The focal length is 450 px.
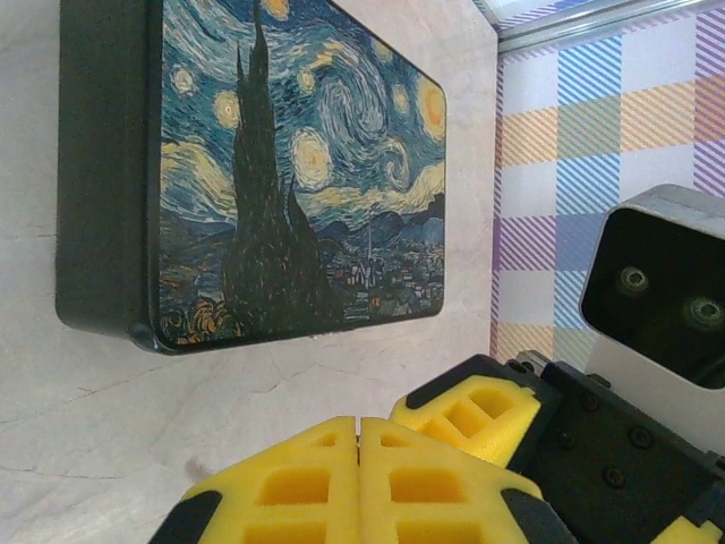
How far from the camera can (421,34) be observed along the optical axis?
0.495 metres

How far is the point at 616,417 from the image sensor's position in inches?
5.21

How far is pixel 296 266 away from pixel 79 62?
129mm

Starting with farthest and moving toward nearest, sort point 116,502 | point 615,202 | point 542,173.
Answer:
point 542,173 → point 615,202 → point 116,502

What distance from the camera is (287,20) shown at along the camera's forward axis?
0.209 metres

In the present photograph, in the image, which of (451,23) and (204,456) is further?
(451,23)

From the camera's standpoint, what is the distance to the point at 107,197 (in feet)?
0.563

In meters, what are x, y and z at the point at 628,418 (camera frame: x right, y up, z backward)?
(0.080, -0.043, -0.130)

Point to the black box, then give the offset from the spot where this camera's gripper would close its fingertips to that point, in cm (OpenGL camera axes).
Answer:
(102, 170), offset (-10.1, 7.6, -8.2)

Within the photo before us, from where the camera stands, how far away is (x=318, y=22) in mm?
227

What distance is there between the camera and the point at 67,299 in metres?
0.198

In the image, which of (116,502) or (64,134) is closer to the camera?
(64,134)

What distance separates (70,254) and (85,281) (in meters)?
0.020

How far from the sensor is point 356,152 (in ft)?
0.841

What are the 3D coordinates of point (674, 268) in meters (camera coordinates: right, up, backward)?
(0.084, 0.001, -0.116)

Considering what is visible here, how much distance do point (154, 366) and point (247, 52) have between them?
17.2 cm

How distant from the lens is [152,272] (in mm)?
158

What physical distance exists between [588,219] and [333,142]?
57.6 centimetres
